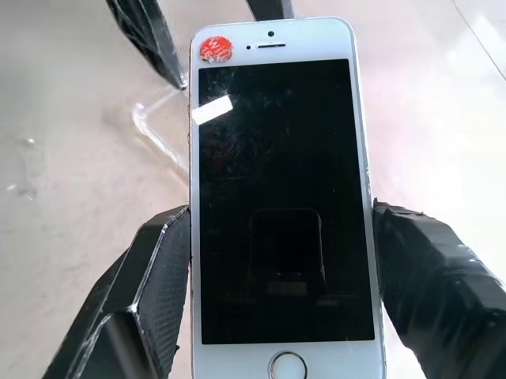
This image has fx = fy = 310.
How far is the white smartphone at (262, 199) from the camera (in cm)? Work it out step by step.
Actual span ≈ 5.4 cm
Edges: (191, 201), (370, 197)
Apparent span = √((370 − 191)² + (201 − 197)²) = 179 px
Depth = focal length × actual span / apparent span = 310 × 5.4 / 179 = 9.4 cm
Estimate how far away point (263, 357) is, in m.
0.08
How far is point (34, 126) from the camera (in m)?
0.17
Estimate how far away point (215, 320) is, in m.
0.09
